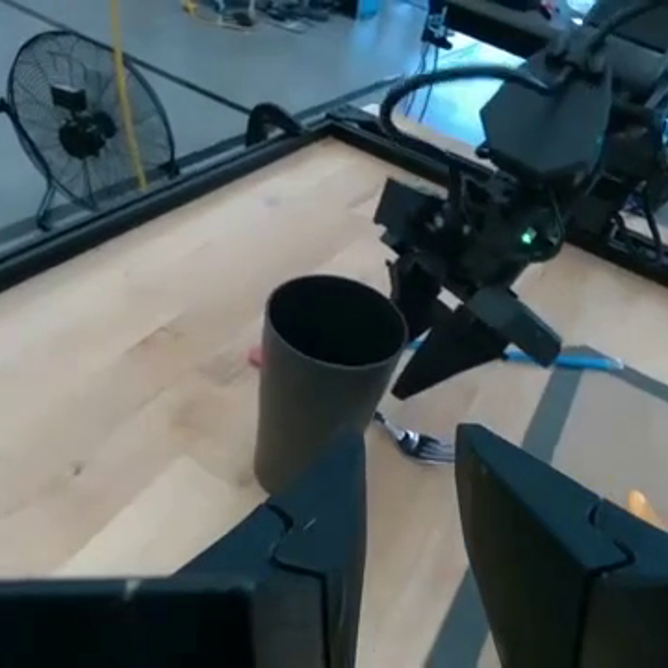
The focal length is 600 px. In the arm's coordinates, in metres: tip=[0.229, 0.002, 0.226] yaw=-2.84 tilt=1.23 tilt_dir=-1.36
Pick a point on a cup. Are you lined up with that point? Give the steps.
Cup: pixel (329, 379)
Where the gripper would land if lowered vertically: below the picture
Offset right in the picture ≈ 0.011 m
Offset up in the picture ≈ 0.143 m
Picture right, in the arm's axes = (cos(yaw), sin(yaw)) = (cos(-2.84), sin(-2.84)) = (-0.955, -0.297)
Picture up, in the arm's axes = (-sin(yaw), cos(yaw)) = (0.297, -0.955)
Move = offset right × picture right + offset up × picture up = 0.011 × (-0.955, -0.297) + 0.143 × (0.297, -0.955) = (0.032, -0.140) m
New position = tip + move = (0.229, 0.002) + (0.032, -0.140) = (0.261, -0.138) m
Length of the move = √(0.032² + (-0.140)²) = 0.144 m
Lined up (within 0.02 m)? 0.144 ≥ 0.02, so no
